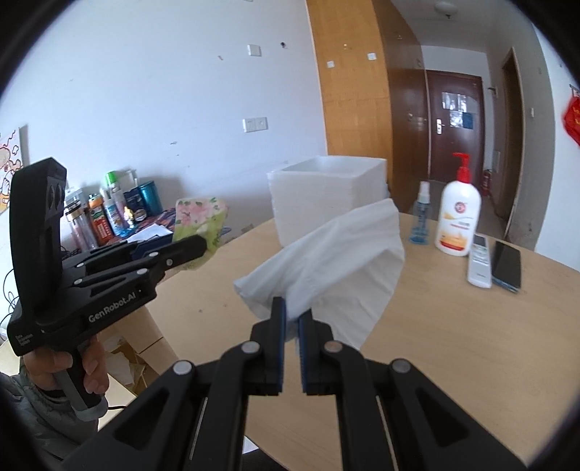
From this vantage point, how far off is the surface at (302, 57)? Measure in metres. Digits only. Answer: 1.3
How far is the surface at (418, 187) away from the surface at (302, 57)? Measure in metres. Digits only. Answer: 2.2
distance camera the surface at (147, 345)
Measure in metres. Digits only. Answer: 0.4
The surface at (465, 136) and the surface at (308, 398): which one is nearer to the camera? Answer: surface at (308, 398)
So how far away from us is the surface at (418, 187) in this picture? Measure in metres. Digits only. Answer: 2.6
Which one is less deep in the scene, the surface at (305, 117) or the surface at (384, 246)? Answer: surface at (384, 246)
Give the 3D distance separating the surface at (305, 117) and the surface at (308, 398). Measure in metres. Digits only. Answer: 1.7
